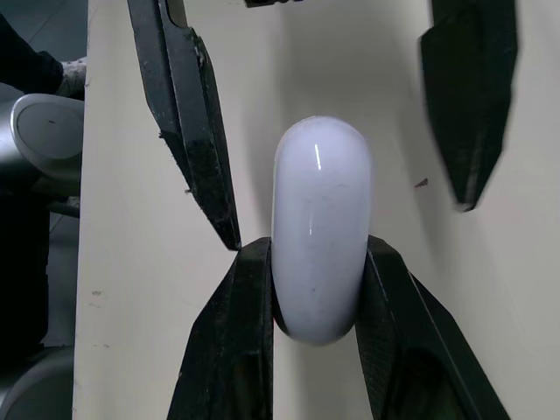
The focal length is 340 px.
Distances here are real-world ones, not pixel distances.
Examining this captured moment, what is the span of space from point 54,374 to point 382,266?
0.315 meters

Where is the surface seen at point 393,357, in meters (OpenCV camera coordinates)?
(0.020, 0.026, 0.061)

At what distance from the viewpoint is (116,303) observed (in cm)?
16.7

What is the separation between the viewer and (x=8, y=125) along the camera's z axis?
296 millimetres

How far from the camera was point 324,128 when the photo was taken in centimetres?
7.2

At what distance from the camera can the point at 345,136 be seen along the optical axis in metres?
0.071

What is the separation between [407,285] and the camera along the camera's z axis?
0.220 feet

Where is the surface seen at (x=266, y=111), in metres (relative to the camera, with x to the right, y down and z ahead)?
(-0.008, -0.054, 0.183)

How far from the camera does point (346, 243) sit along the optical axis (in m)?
0.070

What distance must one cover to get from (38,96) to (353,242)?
1.207 ft

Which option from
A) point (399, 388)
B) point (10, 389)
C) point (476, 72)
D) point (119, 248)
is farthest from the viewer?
point (10, 389)

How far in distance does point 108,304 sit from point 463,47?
0.178 metres

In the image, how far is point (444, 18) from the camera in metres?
0.088

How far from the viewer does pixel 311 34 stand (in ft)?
0.626

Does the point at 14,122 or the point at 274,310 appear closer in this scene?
the point at 274,310

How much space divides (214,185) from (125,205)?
118 mm

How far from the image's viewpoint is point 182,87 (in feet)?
0.251

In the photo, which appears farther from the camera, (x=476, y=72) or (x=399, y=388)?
(x=476, y=72)

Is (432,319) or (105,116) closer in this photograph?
(432,319)

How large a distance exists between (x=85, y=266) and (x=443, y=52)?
0.180 meters

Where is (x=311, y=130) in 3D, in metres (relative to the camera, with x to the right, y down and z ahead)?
(0.006, -0.017, 0.072)

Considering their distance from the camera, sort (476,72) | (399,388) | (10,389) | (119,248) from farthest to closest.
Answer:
(10,389) > (119,248) > (476,72) > (399,388)

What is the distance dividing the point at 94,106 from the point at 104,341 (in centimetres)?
12.9
